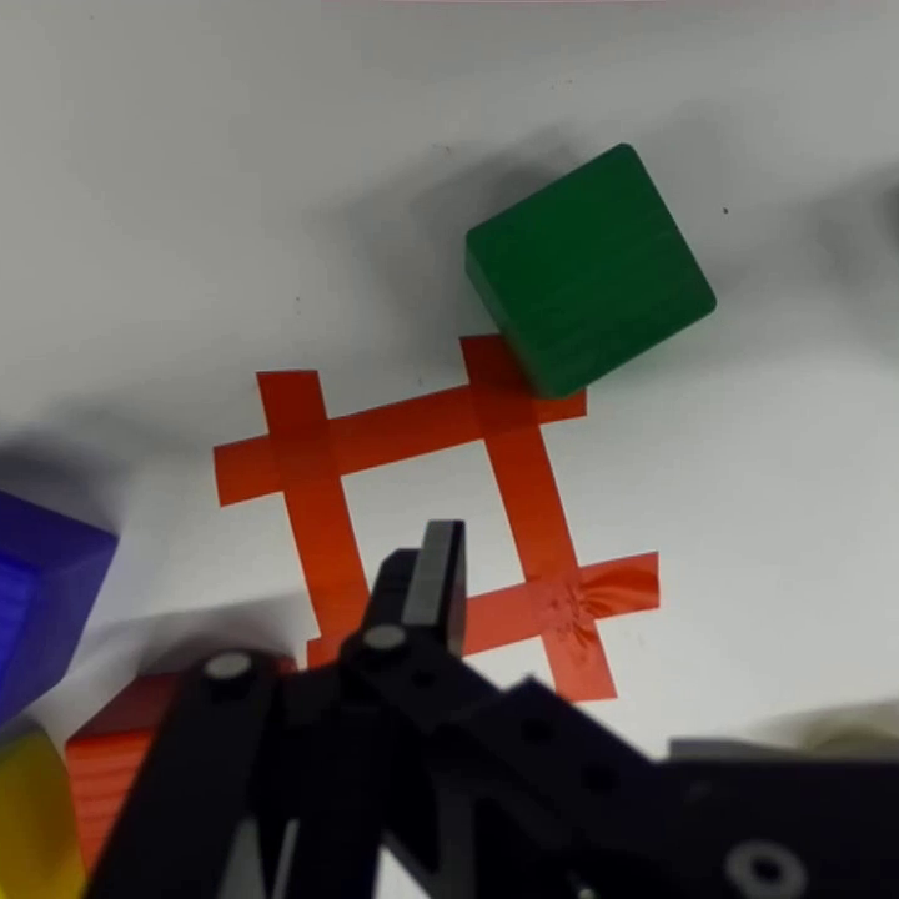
Input: Planning a pinch grasp: is the green cube at (587, 279) narrower than the 10 cm finger gap? Write 1 for yes and 0 for no.
Output: 1
